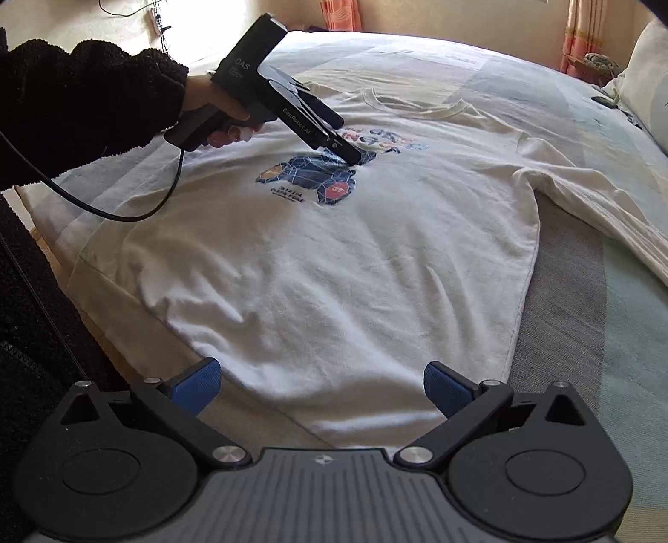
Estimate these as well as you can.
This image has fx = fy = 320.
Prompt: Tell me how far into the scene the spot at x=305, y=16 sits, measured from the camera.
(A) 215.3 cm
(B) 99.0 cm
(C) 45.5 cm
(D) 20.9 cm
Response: (A)

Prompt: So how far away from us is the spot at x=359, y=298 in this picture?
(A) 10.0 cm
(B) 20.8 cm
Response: (B)

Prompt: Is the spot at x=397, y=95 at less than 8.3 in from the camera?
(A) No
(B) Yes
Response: (A)

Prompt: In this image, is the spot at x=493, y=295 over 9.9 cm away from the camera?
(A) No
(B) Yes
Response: (B)

